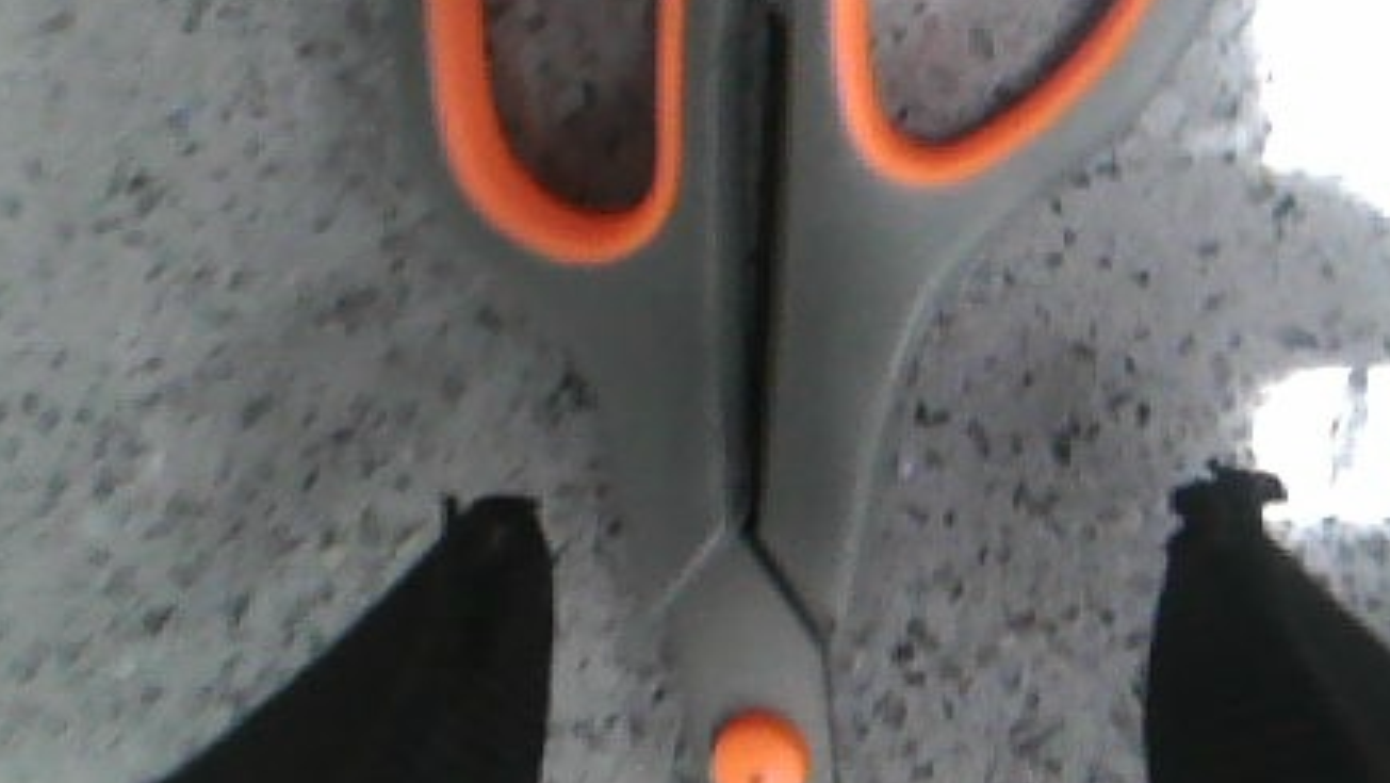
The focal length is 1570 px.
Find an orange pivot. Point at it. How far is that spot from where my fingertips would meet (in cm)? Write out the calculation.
Where the fingertips would meet: at (853, 617), depth ≈ 11.6 cm
Orange pivot: at (762, 765), depth ≈ 16.2 cm
Ahead = object depth − fingertip depth = 16.2 − 11.6 = 4.6 cm
Right of the fingertips ≈ -1.0 cm
Down from the fingertips ≈ 2.8 cm
Straight-line distance = √(ahead² + right² + down²) = √(4.6² + (-1.0)² + 2.8²) = 5.5 cm
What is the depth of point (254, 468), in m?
0.17
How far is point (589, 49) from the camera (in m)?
0.16
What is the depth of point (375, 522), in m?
0.17
